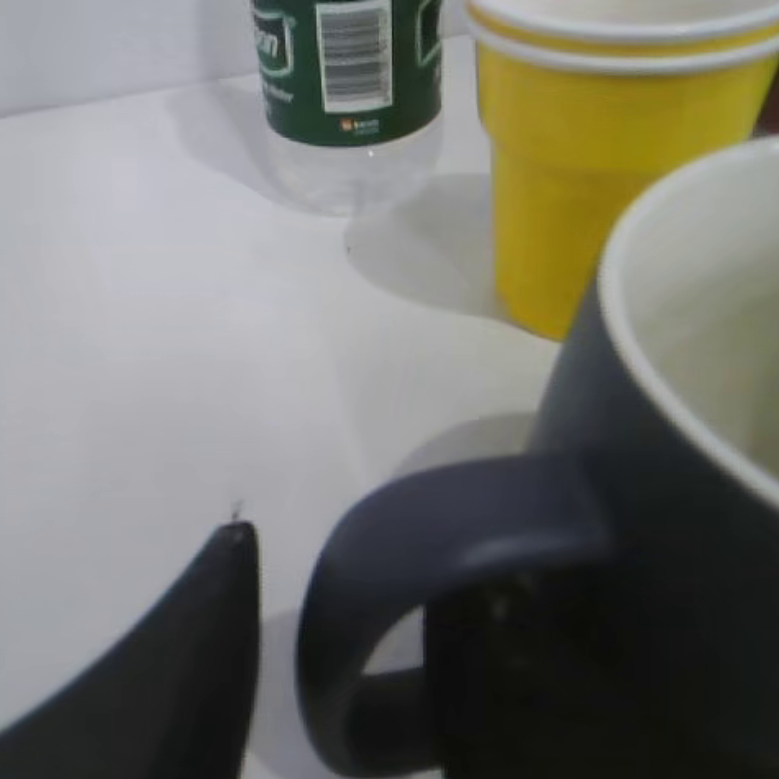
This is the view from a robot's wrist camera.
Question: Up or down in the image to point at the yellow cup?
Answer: Up.

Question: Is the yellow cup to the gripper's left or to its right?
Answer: Right.

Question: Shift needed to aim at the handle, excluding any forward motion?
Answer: Right by 1.1 centimetres, then up by 2.7 centimetres.

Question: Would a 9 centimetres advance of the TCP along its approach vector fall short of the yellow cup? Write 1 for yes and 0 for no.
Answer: 0

